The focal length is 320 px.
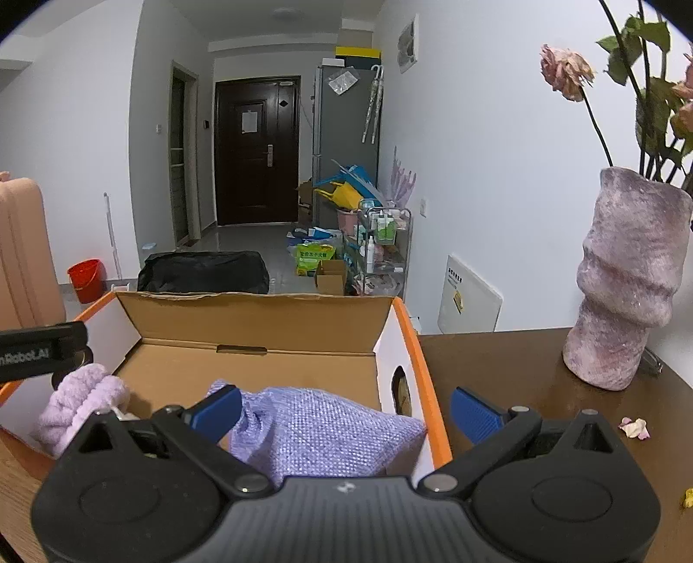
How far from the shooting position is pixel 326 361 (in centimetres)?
33.3

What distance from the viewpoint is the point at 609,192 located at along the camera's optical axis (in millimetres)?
234

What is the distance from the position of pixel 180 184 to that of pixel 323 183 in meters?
1.860

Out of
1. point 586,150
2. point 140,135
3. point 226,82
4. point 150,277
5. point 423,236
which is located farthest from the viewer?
point 226,82

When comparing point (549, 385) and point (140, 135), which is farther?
point (140, 135)

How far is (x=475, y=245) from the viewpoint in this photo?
105.4 cm

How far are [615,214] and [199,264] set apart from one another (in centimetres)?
107.2

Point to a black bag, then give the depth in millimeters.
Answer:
[204,266], 981 millimeters

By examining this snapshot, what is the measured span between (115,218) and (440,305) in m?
2.447

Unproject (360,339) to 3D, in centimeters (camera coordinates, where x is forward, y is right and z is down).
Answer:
(33.5, 1.3, 2.8)

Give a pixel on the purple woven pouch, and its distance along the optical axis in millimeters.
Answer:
(325, 433), 148 millimeters

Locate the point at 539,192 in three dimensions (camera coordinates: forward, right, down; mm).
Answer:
(683, 492, -310)

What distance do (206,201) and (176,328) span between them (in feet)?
13.704

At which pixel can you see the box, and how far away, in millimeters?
(415,347), 233 millimeters

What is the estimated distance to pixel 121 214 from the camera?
199.9 cm

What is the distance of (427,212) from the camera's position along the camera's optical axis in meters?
1.505

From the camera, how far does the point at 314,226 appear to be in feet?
9.133

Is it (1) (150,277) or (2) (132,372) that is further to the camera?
(1) (150,277)

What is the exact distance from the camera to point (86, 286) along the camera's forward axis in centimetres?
199.7

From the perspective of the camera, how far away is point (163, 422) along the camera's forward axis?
2.95 inches
